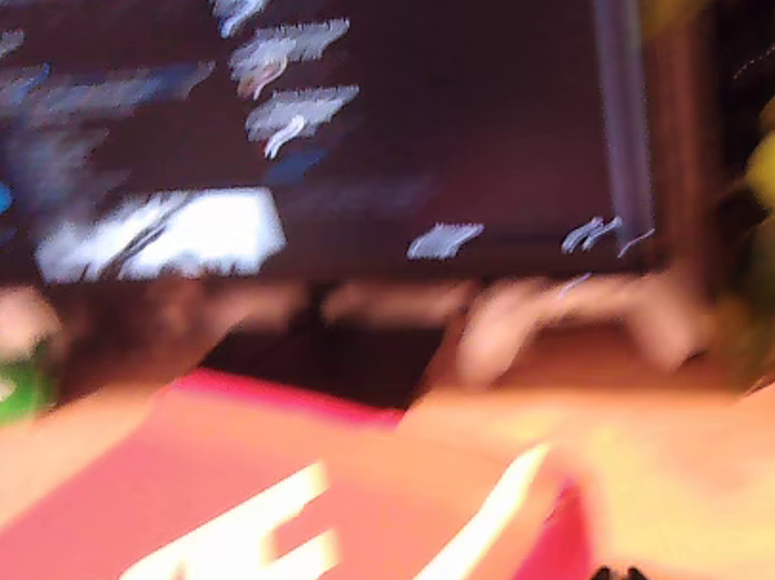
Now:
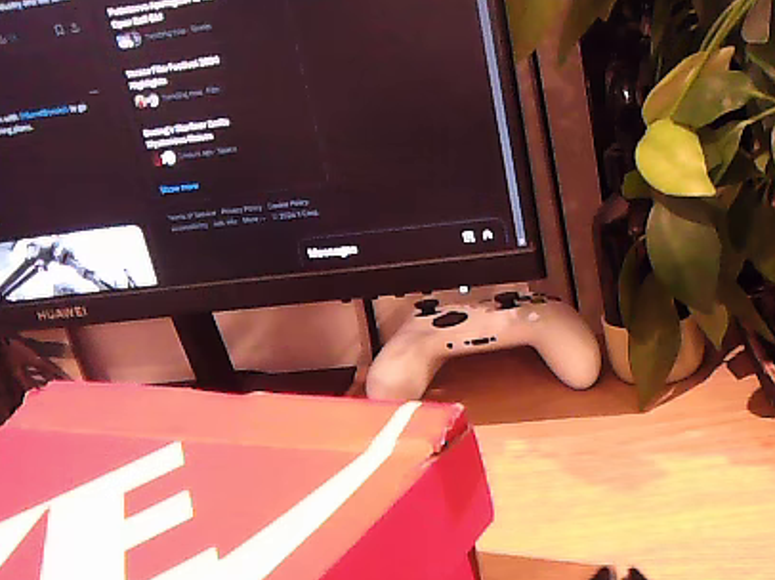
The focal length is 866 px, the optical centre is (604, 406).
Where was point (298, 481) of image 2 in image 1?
[423, 539]
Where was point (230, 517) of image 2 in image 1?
[363, 578]
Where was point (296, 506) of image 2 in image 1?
[424, 572]
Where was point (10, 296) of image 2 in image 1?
[127, 262]
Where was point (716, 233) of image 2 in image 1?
out of view
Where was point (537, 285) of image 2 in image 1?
hidden
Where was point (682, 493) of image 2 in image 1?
out of view
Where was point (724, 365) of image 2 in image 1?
out of view
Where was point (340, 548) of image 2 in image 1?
out of view
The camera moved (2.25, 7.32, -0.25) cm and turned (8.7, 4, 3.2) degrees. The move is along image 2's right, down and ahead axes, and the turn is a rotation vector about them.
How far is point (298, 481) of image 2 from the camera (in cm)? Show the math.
In image 1: (423, 539)
Lens distortion: small
Without the rotation = (423, 539) rotated by (-8.7, -4, -3.2) degrees = (363, 694)
Shift in y = 694 − 481 = 213 px
Pixels from centre = 694 − 406 = 288 px
Depth = (focal length × move down − pixels from centre × move ahead) / shift = (866 × 7.32 − 288 × (-0.25)) / 213 = (6339.12 − (-72)) / 213 = 6411.12 / 213 = 30.1 cm
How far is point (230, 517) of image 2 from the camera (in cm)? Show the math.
In image 1: (363, 578)
Lens distortion: small
Without the rotation = (363, 578) rotated by (-8.7, -4, -3.2) degrees = (298, 742)
Shift in y = 742 − 517 = 225 px
Pixels from centre = 742 − 406 = 336 px
Depth = (focal length × move down − pixels from centre × move ahead) / shift = (866 × 7.32 − 336 × (-0.25)) / 225 = (6339.12 − (-84)) / 225 = 6423.12 / 225 = 28.5 cm
